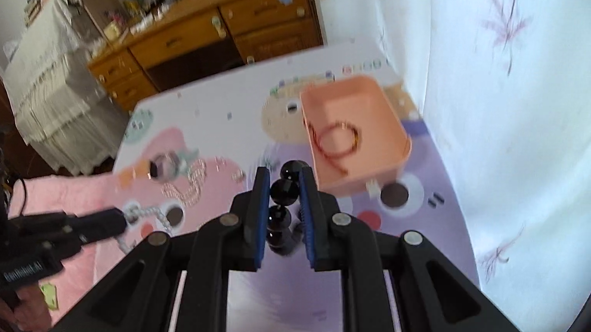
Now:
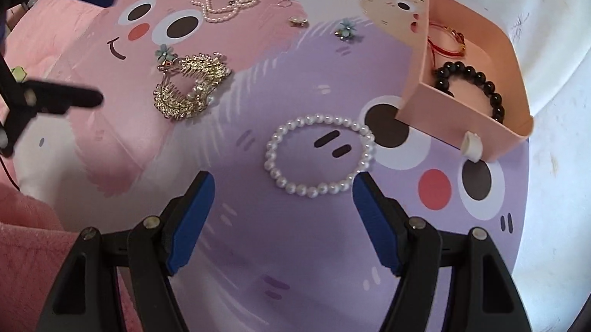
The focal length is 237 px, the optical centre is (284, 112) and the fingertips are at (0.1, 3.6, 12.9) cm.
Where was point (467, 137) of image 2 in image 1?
[367, 187]
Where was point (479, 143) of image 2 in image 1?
[376, 185]
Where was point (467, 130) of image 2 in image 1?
[365, 182]
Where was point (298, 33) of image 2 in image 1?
[243, 185]
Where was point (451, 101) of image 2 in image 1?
[348, 178]
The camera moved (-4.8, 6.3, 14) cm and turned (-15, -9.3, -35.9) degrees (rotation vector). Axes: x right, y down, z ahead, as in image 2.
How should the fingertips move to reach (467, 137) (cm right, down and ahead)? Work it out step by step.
Same point in image 1: (367, 187)
Lens distortion: too large to triangulate
Depth by eye ≈ 14.1 cm
Right of the camera ≈ 14.0 cm
Down from the camera ≈ 2.0 cm
Offset = (right, down, depth) - fingertips = (14.0, 2.0, 14.1) - (0.1, 3.6, 12.9) = (13.9, -1.6, 1.2) cm
Between the fingers? no
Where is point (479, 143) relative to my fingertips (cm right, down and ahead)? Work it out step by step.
Same point in image 1: (376, 185)
Lens distortion: too large to triangulate
Depth by eye ≈ 13.4 cm
Right of the camera ≈ 14.9 cm
Down from the camera ≈ 2.4 cm
Offset = (right, down, depth) - fingertips = (14.9, 2.4, 13.4) - (0.1, 3.6, 12.9) = (14.8, -1.2, 0.5) cm
Between the fingers? no
